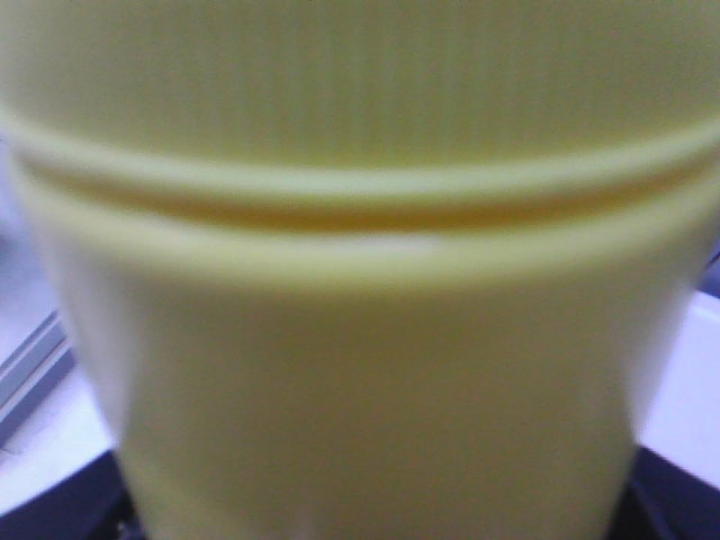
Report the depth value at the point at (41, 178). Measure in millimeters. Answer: 223 millimeters
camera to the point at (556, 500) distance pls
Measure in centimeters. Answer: 6.8 centimeters
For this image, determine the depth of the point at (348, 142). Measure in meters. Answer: 0.195 meters
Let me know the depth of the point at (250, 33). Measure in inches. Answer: 7.1 inches
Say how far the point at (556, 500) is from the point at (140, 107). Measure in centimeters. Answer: 18.7 centimeters
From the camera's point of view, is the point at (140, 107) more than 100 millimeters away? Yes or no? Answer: Yes
